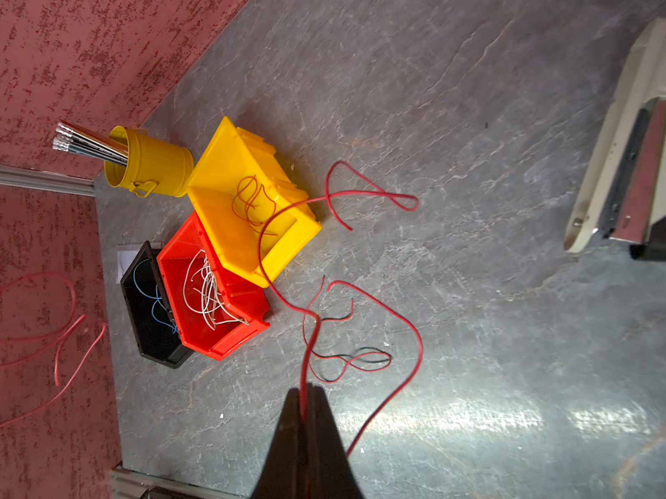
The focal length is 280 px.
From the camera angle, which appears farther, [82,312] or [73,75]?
[82,312]

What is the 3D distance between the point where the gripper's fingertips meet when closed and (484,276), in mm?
246

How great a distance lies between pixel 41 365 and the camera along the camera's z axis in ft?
1.951

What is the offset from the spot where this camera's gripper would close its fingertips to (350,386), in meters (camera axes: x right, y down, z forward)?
(0.029, 0.107, 0.256)

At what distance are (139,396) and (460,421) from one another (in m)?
0.657

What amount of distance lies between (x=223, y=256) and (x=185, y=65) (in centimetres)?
43.1

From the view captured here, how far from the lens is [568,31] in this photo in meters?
0.258

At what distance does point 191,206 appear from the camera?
1.659 ft

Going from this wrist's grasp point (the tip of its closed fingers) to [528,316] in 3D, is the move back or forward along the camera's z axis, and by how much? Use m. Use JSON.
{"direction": "forward", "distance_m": 0.176}

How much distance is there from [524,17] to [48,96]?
2.526 ft

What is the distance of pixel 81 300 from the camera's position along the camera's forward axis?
0.697 metres

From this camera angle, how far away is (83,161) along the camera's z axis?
684 mm

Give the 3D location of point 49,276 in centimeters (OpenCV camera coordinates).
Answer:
(-73.6, 6.6, 64.7)

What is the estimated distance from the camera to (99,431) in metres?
0.661

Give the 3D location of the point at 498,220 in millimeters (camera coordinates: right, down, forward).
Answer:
(152, -26, 282)

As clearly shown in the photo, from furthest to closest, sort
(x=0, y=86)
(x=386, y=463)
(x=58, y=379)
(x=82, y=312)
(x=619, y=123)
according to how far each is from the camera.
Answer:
(x=82, y=312), (x=58, y=379), (x=0, y=86), (x=386, y=463), (x=619, y=123)

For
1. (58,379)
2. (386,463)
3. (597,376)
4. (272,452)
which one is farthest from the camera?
(58,379)

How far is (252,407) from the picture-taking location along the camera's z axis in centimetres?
43.0

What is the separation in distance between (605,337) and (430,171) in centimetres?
19.1

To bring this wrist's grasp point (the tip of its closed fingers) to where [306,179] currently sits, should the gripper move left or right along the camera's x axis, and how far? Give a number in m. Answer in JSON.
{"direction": "left", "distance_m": 0.028}

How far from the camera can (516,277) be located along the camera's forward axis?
276 mm

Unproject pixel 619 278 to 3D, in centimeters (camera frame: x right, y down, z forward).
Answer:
(22.0, 2.1, 24.5)

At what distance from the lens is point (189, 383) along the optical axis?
0.506 m

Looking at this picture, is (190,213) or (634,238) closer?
(634,238)

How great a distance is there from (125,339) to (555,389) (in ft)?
2.567

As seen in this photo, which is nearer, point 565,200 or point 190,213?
point 565,200

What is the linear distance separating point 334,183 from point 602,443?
0.326 m
